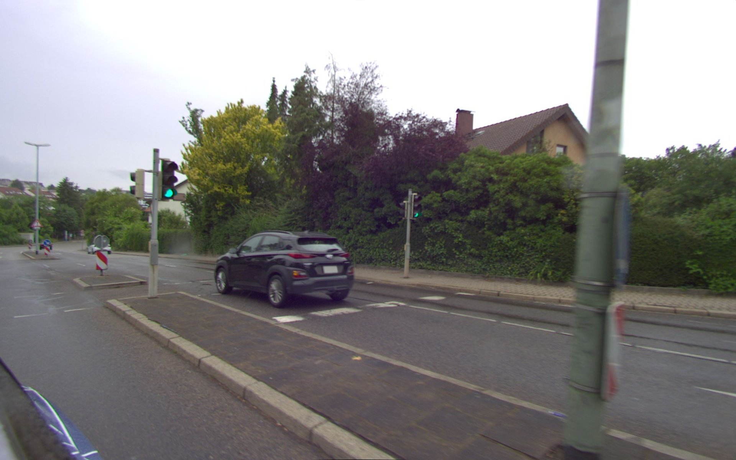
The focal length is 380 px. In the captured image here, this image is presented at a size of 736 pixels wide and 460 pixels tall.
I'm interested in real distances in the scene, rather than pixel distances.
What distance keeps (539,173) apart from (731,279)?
5.16 meters

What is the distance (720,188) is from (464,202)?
7.39 meters

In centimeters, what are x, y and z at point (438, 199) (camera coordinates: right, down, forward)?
(288, -105, 1440)

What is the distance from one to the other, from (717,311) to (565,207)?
167 inches

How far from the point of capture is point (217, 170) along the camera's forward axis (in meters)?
27.1

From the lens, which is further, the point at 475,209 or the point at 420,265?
the point at 420,265

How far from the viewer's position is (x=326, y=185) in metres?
18.3

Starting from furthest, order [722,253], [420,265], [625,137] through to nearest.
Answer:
[420,265]
[722,253]
[625,137]

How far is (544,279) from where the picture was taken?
1134 centimetres

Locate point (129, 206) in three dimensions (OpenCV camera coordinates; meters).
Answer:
(-36.42, -3.40, 59.81)

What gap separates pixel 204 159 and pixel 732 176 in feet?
89.7

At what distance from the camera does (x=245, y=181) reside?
28.5m

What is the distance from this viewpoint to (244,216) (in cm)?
2566

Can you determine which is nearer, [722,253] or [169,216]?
[722,253]

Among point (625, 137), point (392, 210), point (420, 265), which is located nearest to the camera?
point (625, 137)

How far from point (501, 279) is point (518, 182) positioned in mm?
3054

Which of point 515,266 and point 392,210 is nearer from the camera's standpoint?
point 515,266

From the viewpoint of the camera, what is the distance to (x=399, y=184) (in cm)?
1577

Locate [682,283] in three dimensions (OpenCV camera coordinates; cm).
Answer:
(816, 137, 976)

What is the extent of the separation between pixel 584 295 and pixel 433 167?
7638 millimetres

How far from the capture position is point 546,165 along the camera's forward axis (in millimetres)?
11821

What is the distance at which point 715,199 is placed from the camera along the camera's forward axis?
1196 centimetres

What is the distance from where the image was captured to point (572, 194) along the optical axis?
11200 mm
